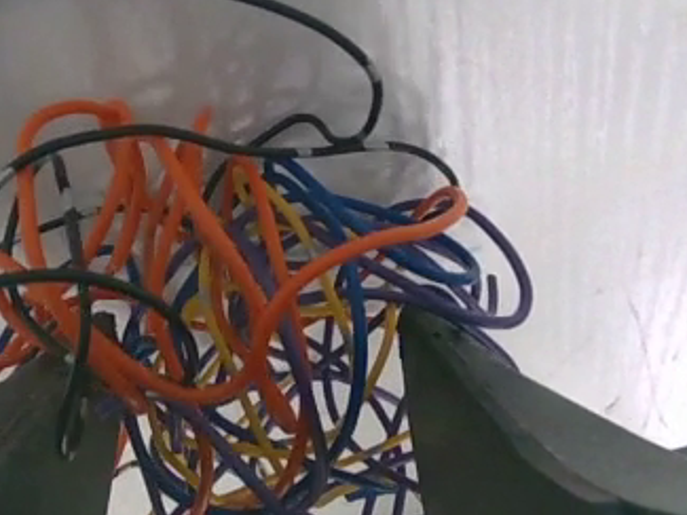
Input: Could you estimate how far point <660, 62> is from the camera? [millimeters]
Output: 145
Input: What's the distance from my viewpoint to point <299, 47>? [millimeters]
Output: 126
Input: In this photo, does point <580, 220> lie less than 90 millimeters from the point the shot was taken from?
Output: No
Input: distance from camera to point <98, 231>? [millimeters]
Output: 129
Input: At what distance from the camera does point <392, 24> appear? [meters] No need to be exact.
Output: 0.13
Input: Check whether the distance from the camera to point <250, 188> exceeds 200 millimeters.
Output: No
